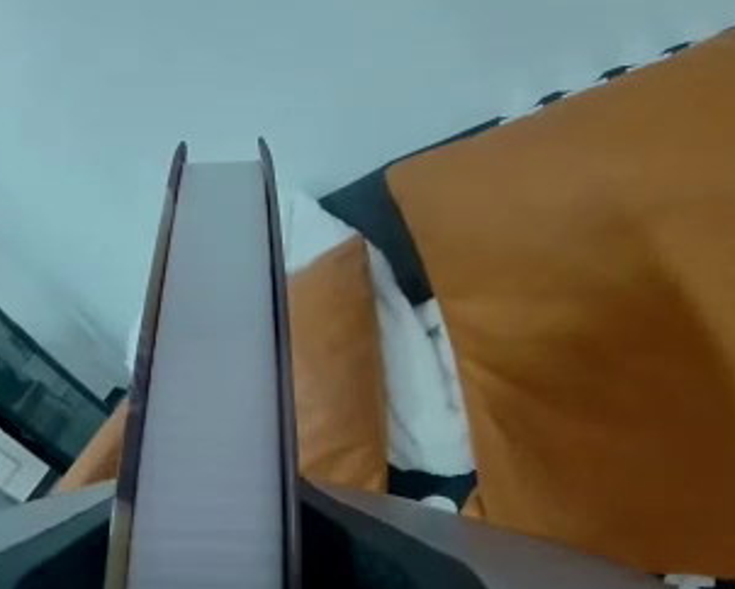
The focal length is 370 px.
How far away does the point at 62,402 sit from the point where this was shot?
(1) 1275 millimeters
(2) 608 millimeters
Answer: 1
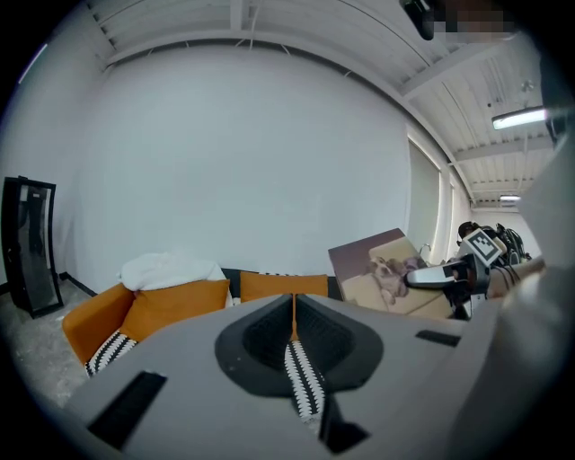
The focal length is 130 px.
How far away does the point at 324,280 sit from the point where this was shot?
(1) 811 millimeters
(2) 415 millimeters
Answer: 1
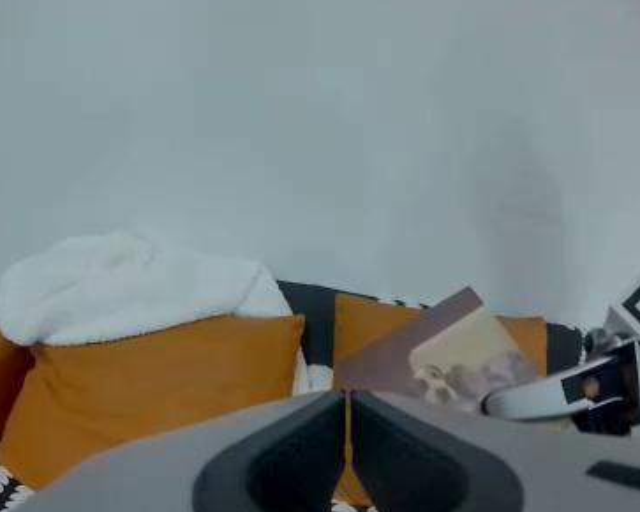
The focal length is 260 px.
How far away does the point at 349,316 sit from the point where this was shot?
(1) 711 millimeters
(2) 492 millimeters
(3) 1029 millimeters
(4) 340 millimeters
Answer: 2
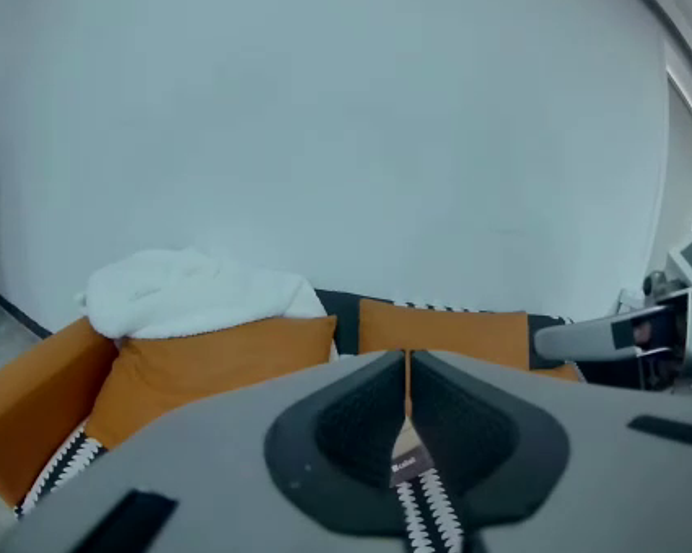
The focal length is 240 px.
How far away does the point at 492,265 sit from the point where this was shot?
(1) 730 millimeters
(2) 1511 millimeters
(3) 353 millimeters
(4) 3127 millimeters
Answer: 1
